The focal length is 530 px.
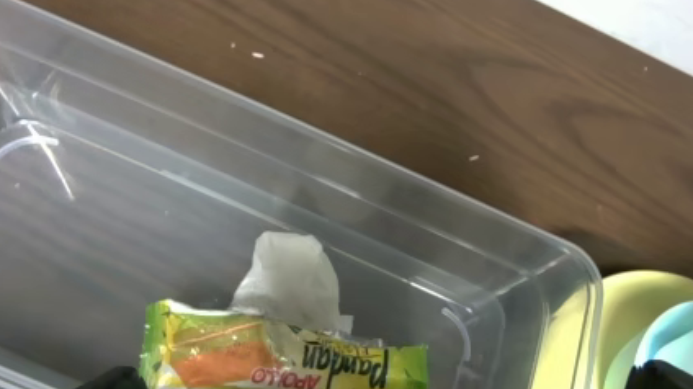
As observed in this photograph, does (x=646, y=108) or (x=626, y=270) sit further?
(x=646, y=108)

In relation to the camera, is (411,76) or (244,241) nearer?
(244,241)

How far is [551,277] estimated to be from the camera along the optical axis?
23.5cm

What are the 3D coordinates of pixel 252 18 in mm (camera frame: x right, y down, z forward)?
(-65, -123, 381)

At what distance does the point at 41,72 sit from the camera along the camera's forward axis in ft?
0.904

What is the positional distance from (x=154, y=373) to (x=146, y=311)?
4.7 cm

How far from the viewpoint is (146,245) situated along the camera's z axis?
0.977 ft

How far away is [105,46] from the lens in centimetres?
23.4

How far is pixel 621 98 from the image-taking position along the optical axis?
40.3 cm

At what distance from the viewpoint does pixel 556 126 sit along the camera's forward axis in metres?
0.381

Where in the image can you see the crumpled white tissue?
[293, 278]

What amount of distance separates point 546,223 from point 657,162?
115 mm

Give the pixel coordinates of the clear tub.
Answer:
(5,221)

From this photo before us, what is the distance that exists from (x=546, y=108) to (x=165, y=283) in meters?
0.287

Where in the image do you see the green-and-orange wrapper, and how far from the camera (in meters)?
(286,368), 0.243 meters

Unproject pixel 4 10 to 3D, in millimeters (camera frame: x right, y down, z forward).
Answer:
(-149, -80, 243)

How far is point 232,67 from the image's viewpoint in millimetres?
361

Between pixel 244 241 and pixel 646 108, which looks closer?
pixel 244 241

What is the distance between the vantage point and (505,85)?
1.280 feet

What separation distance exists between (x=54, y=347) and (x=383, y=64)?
264 mm
